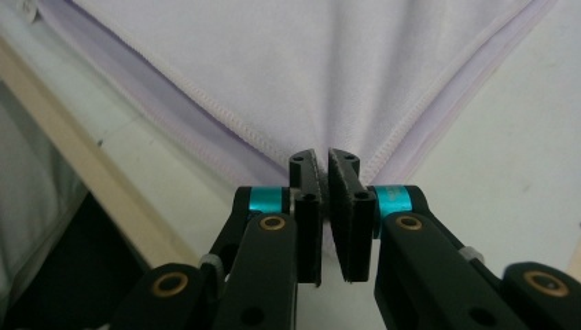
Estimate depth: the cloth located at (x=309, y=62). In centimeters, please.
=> 17.2
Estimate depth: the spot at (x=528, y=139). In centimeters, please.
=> 15.3
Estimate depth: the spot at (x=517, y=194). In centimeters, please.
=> 13.6
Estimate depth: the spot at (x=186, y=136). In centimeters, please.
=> 15.0
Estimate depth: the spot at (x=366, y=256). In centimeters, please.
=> 7.8
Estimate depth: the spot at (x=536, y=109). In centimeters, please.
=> 16.4
